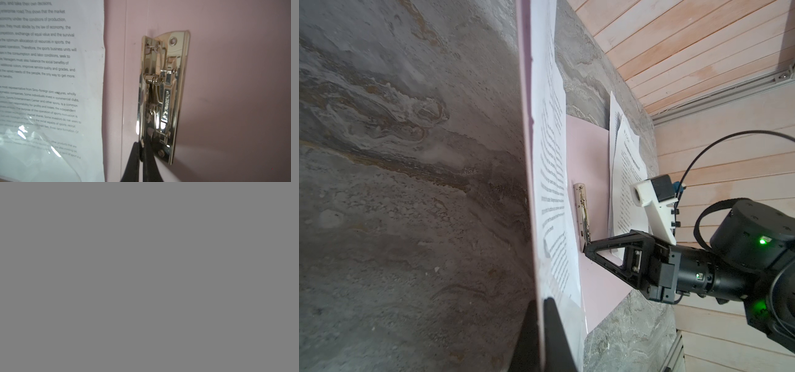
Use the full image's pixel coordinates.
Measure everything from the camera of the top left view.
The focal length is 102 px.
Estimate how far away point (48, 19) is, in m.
0.10
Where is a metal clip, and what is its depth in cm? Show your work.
Location: (163, 94)
Edge pixels: (138, 93), (181, 97)
Span in pixels = √((181 - 138)² + (97 - 93)²) = 43 px
Physical span ≈ 3.3 cm
Depth = focal length × physical span / span in pixels = 102 × 3.3 / 43 = 7.8 cm
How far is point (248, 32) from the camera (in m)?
0.05
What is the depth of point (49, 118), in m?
0.12
